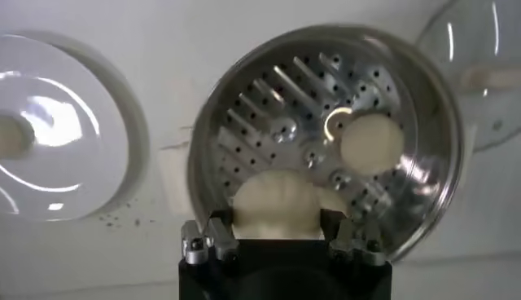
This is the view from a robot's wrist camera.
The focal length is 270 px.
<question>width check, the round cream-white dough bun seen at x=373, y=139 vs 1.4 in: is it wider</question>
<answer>yes</answer>
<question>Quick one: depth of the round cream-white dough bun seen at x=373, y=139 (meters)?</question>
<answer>0.308 m</answer>
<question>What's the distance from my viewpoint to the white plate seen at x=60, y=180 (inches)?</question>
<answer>19.4 in</answer>
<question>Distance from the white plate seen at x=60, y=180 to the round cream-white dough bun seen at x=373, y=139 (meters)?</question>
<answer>0.543 m</answer>
